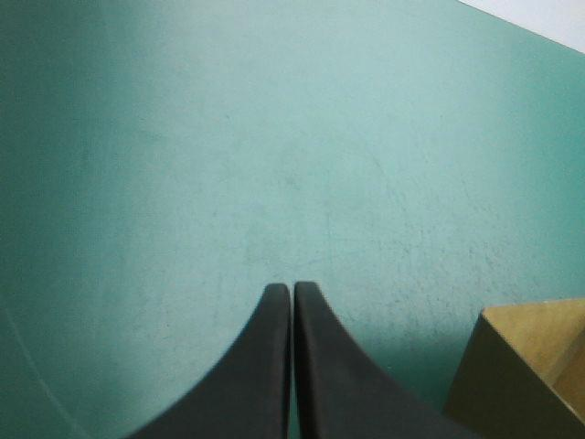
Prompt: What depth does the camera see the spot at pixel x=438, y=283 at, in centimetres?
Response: 38.0 centimetres

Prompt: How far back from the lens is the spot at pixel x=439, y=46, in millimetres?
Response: 507 millimetres

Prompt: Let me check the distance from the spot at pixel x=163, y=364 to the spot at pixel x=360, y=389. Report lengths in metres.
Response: 0.230 metres

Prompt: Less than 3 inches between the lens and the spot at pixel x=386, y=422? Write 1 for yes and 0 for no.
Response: 1

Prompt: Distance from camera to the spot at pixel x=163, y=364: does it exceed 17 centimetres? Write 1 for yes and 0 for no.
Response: 1

